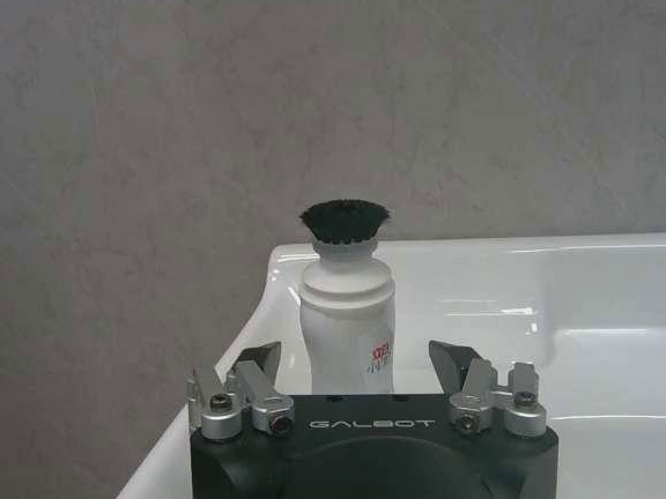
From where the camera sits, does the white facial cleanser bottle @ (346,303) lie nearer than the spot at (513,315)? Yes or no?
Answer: Yes
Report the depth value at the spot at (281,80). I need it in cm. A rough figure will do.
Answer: 35 cm
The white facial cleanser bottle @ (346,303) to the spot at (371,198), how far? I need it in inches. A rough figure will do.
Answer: 8 in
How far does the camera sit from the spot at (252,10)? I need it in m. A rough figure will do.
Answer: 0.34 m
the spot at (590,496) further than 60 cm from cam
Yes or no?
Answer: No
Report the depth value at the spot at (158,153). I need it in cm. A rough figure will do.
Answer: 39 cm
